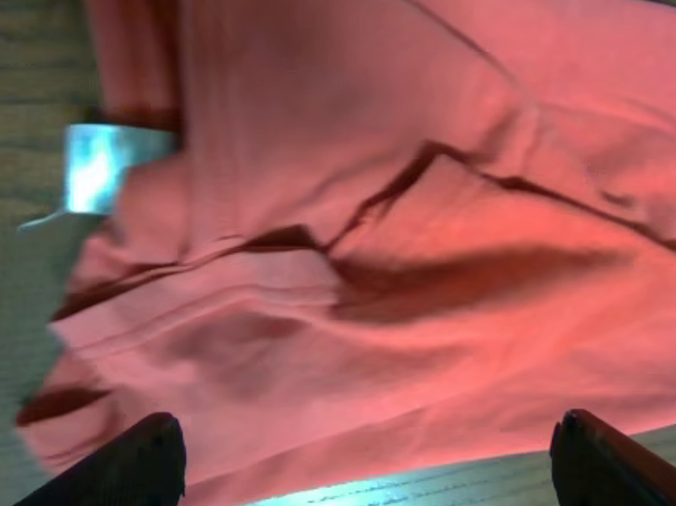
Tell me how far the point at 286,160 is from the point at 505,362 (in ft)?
0.41

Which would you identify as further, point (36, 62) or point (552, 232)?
point (552, 232)

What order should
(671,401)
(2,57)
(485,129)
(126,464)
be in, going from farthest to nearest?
(671,401)
(485,129)
(2,57)
(126,464)

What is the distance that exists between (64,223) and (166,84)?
2.42 inches

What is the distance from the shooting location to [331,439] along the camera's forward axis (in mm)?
225

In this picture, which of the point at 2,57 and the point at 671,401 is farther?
the point at 671,401

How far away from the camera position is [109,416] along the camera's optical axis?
0.20 metres

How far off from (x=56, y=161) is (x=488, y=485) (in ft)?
0.73

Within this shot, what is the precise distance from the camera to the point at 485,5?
0.22 meters

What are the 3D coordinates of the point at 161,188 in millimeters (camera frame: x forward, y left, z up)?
(203, 64, 24)

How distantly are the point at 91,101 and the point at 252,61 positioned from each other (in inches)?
2.30

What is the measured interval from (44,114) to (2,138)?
1.6 cm

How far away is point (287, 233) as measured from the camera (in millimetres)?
214

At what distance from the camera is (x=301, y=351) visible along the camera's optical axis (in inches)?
8.36

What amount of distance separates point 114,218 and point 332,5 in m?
0.11

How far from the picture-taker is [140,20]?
19.5 cm

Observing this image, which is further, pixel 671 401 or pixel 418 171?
pixel 671 401

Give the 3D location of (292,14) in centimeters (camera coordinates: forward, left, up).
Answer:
(20.6, 1.7, 9.0)

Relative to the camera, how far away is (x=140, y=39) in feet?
0.64

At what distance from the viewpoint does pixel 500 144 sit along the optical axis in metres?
0.23

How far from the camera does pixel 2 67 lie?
189 millimetres

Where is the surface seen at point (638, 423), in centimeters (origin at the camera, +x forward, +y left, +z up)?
(25.3, -14.4, -8.2)

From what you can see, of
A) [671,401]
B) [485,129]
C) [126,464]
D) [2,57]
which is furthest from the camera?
[671,401]
